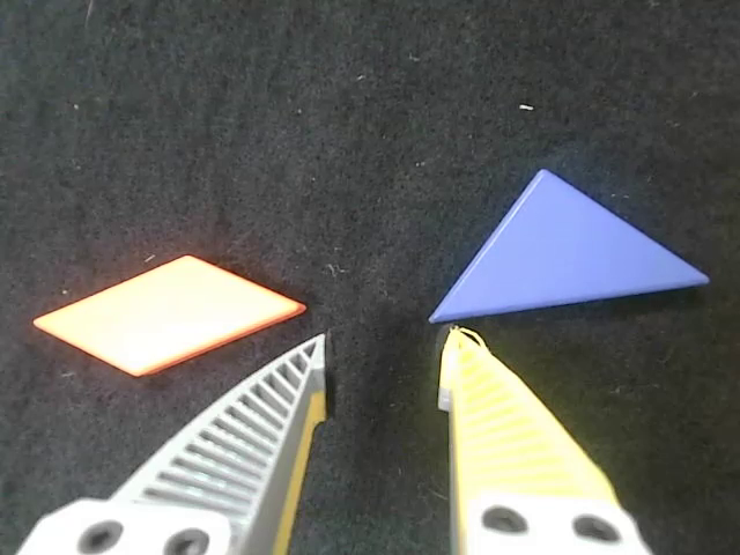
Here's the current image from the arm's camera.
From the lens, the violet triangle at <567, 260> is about 12.9 centimetres away.
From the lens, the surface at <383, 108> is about 15.1 centimetres away.
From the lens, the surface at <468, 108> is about 14.7 centimetres away.
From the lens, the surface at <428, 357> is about 14.3 centimetres away.
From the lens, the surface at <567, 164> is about 14.1 centimetres away.
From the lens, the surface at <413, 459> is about 14.2 centimetres away.
